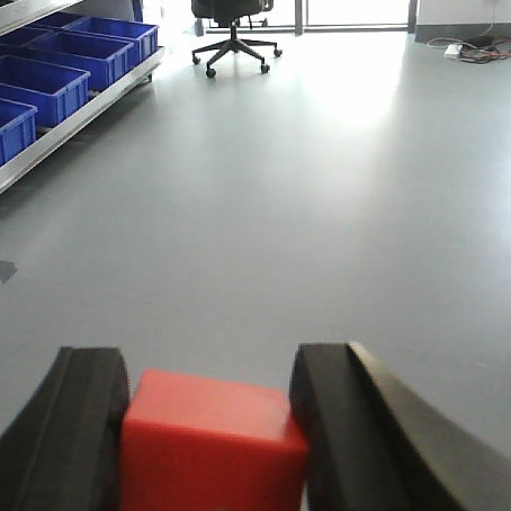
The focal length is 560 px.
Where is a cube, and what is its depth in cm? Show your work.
Pixel: (212, 447)
Edges: (120, 444), (307, 449)
Apparent span = sqrt((307 - 120)^2 + (449 - 444)^2) = 187 px
True span: about 3.2 cm
Distance from the camera = focal length * true span / apparent span = 560 * 3.2 / 187 = 9.6 cm
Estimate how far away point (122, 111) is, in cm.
330.8
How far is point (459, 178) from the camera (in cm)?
222.7
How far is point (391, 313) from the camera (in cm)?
160.7
